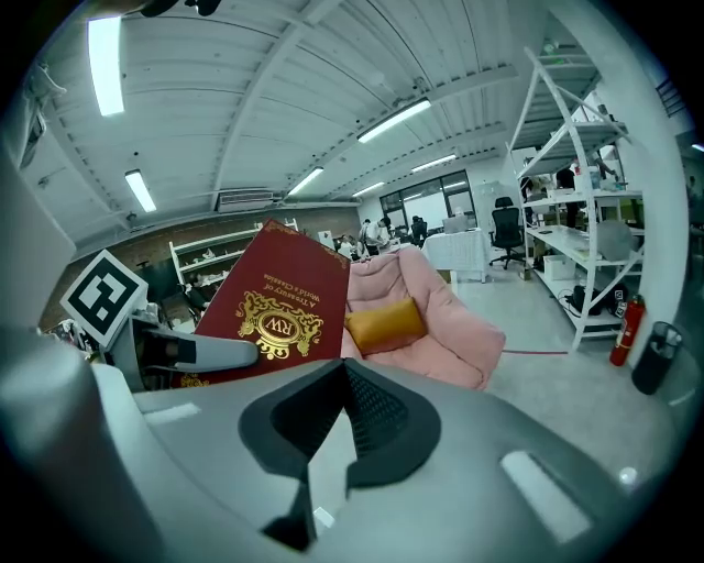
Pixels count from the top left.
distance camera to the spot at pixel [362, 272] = 0.915 metres.
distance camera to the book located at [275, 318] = 0.186 metres.
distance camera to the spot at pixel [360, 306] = 0.878 metres.
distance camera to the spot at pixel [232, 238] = 3.336 metres.
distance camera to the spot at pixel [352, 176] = 4.553 metres.
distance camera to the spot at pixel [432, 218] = 5.124 metres.
